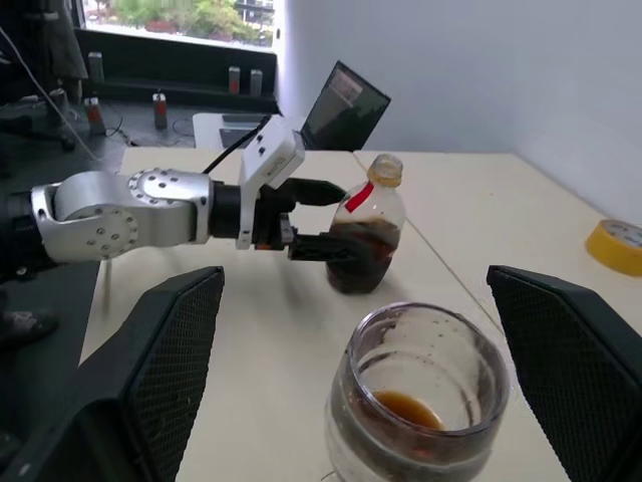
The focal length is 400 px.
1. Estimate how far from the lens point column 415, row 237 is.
approx. 525 mm
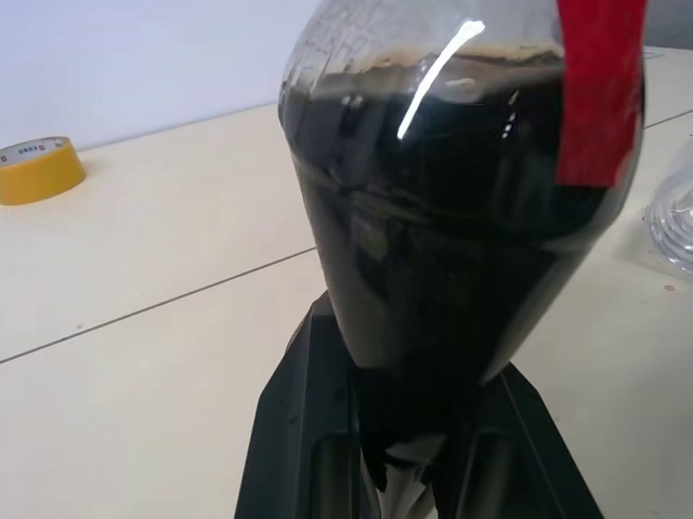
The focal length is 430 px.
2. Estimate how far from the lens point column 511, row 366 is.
approx. 72 mm
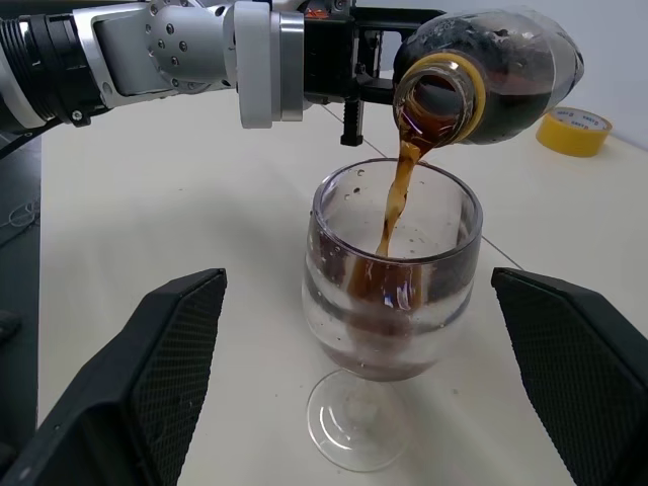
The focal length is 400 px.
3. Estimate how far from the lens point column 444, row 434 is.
approx. 243 mm
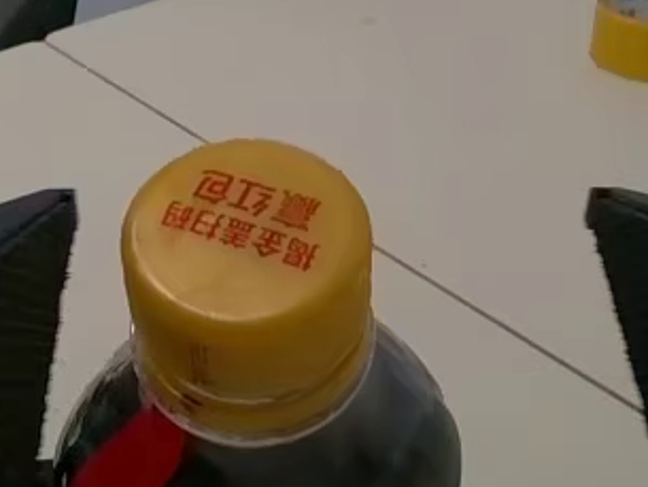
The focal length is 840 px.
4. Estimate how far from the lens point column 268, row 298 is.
approx. 87 mm
